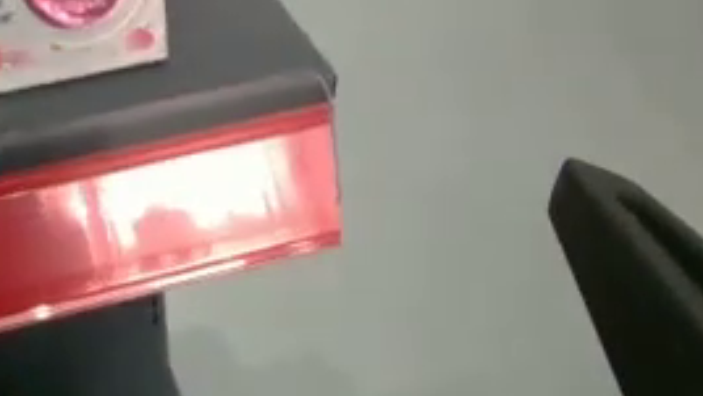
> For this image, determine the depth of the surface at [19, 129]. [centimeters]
21.6 cm.
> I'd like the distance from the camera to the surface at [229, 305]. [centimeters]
173.6 cm.
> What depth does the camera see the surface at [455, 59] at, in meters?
2.588 m.
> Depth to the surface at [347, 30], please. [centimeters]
262.8 cm.
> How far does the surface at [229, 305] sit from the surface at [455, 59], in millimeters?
1180 mm.
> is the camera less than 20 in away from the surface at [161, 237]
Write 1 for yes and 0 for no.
1
